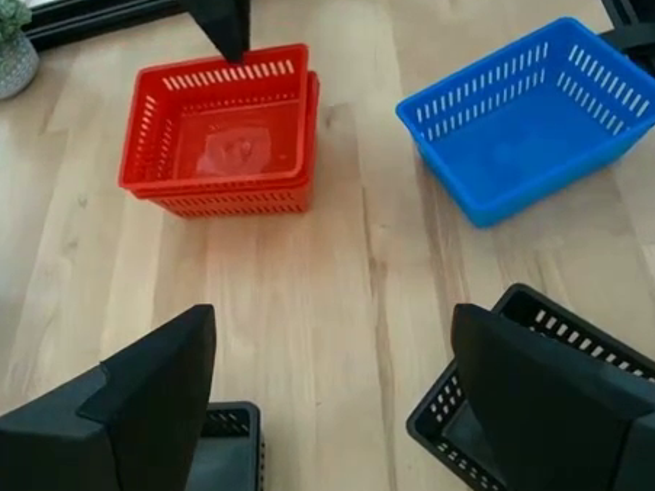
I want to know how far the spot at pixel [546, 74] is from the camera.
A) 7.4 inches
B) 15.9 inches
-> B) 15.9 inches
what's the gap in depth from the spot at pixel [6, 392] to the spot at pixel [10, 272]
A) 5.9 inches
B) 3.7 inches
C) 2.4 inches
D) 1.5 inches
-> C) 2.4 inches
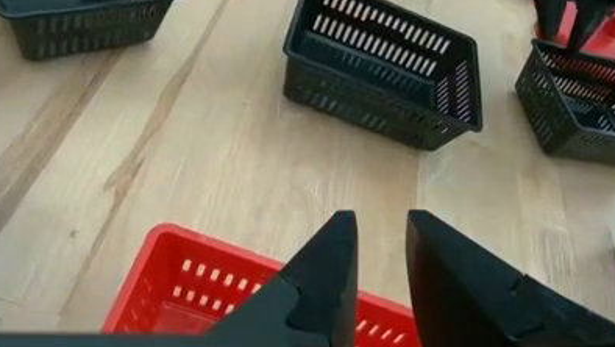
I want to know how far the spot at pixel [97, 97] is from the camera.
A) 7.9 inches
B) 4.8 inches
C) 13.0 inches
D) 3.0 inches
-> C) 13.0 inches
